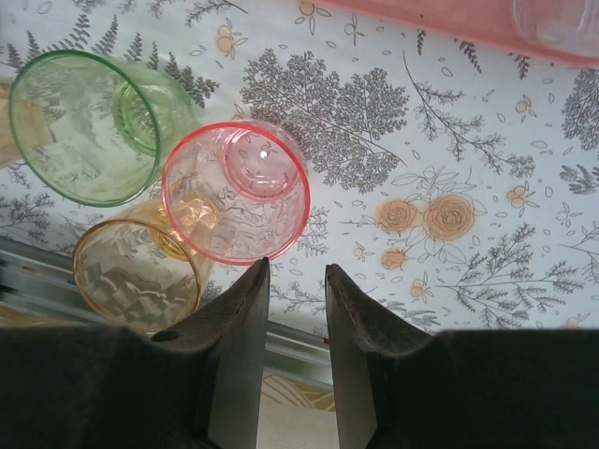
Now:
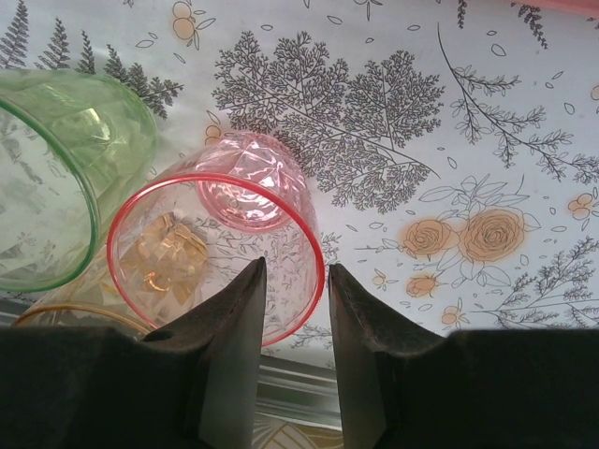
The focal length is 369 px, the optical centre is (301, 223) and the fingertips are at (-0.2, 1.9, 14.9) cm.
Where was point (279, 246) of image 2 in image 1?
[280, 215]
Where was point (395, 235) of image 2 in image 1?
[372, 212]
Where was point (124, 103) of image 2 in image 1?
[174, 89]
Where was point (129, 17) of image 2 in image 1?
[187, 34]
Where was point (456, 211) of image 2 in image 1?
[420, 195]
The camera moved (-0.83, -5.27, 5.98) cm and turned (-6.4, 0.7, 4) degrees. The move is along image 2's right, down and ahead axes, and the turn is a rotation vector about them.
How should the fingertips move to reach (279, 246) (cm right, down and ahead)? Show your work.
In image 1: (280, 215)
Lens distortion: small
With the camera's turn undone = (280, 215) rotated by (6.4, -0.7, -4) degrees = (273, 175)
Shift in y = 175 - 246 = -71 px
Pixels from centre = 175 - 223 = -48 px
Depth = (focal length * move down - pixels from centre * move ahead) / shift = (369 * (-5.27) - (-48) * 5.98) / (-71) = (-1944.63 - (-287.04)) / (-71) = -1657.59 / (-71) = 23.3 cm
Right of the camera = (x - centre x) * depth / focal length = (279 - 301) * 23.3 / 369 = -1.4 cm
Down from the camera = (y - centre y) * depth / focal length = (246 - 223) * 23.3 / 369 = 1.5 cm
From the fingertips = (right, down, depth) - fingertips = (-1.4, 1.5, 23.3) - (-0.2, 1.9, 14.9) = (-1.2, -0.4, 8.4) cm
Between the fingers? no
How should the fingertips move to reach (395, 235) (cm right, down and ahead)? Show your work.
In image 1: (372, 212)
Lens distortion: small
With the camera's turn undone = (372, 212) rotated by (6.4, -0.7, -4) degrees = (366, 166)
Shift in y = 166 - 235 = -69 px
Pixels from centre = 166 - 223 = -57 px
Depth = (focal length * move down - pixels from centre * move ahead) / shift = (369 * (-5.27) - (-57) * 5.98) / (-69) = (-1944.63 - (-340.86)) / (-69) = -1603.77 / (-69) = 23.2 cm
Right of the camera = (x - centre x) * depth / focal length = (395 - 301) * 23.2 / 369 = 5.9 cm
Down from the camera = (y - centre y) * depth / focal length = (235 - 223) * 23.2 / 369 = 0.8 cm
From the fingertips = (right, down, depth) - fingertips = (5.9, 0.8, 23.2) - (-0.2, 1.9, 14.9) = (6.1, -1.1, 8.3) cm
Between the fingers? no
